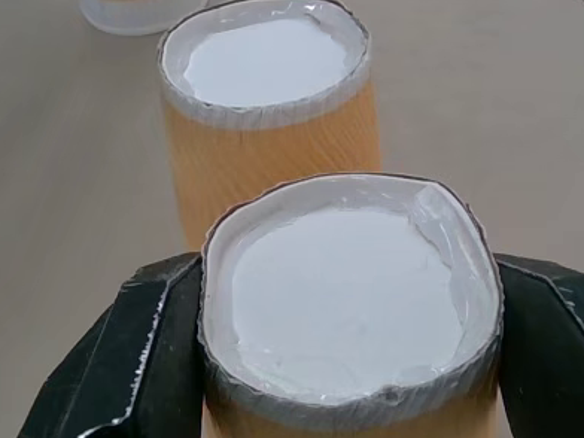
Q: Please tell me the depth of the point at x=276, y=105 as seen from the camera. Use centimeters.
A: 13.9 cm
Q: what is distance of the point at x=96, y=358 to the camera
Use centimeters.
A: 6.7 cm
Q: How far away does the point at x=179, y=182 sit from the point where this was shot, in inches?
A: 6.8 in
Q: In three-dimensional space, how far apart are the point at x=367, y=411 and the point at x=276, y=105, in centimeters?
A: 8.3 cm
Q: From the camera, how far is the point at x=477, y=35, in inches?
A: 11.9 in
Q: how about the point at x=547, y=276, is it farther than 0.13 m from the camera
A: nope
